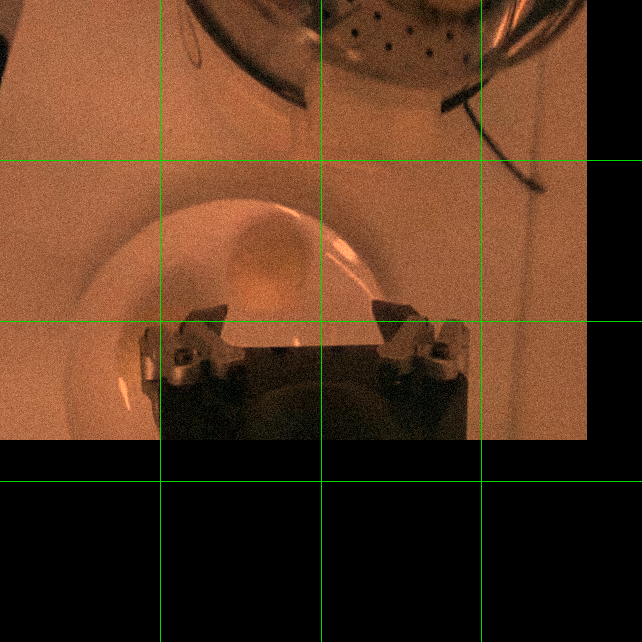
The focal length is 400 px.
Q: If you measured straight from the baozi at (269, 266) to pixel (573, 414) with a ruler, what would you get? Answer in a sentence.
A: A string stretched from the baozi at (269, 266) to pixel (573, 414) would measure 38.4 cm.
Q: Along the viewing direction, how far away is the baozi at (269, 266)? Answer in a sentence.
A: Measured from the camera, the baozi at (269, 266) is 41.4 cm away.
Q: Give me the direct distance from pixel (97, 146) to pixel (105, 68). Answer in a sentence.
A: Pixel (105, 68) lies at a distance from pixel (97, 146) of about 8.2 cm.
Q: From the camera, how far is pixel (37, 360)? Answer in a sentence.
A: Relative to the camera, pixel (37, 360) sits at a depth of 36.1 cm.
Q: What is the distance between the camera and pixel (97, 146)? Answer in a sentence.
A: The distance from the camera to pixel (97, 146) is 39.4 cm.
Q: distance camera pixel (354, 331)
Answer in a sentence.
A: Along the camera's viewing axis, pixel (354, 331) is 42.6 cm out.
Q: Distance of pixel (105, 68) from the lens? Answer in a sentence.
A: The distance between the lens and pixel (105, 68) is 40.3 cm.
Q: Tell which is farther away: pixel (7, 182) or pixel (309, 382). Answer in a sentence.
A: Between pixel (7, 182) and pixel (309, 382), the one lying at greater depth is pixel (7, 182).
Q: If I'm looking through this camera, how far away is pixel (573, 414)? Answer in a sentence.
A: From the lens, pixel (573, 414) is about 44.0 cm away.
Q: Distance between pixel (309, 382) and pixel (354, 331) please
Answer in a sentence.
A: Going straight from pixel (309, 382) to pixel (354, 331) covers 29.6 cm.
